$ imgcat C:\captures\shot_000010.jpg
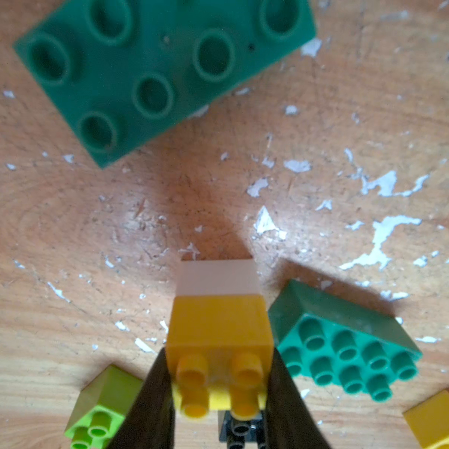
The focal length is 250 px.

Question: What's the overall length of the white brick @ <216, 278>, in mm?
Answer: 31 mm.

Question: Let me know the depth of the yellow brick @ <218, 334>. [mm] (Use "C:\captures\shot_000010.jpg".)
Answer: 77 mm.

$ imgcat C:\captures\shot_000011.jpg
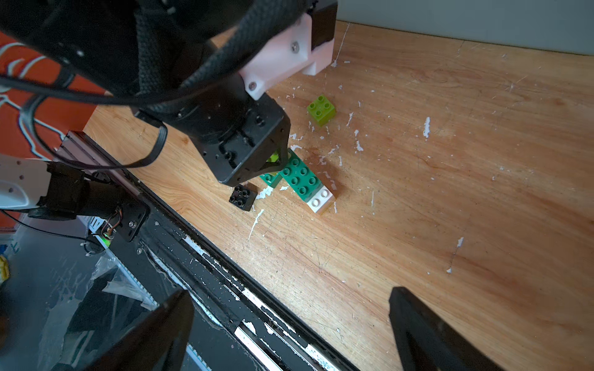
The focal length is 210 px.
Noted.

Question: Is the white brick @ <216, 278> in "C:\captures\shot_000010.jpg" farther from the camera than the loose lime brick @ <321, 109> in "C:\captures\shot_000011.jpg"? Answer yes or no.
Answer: No.

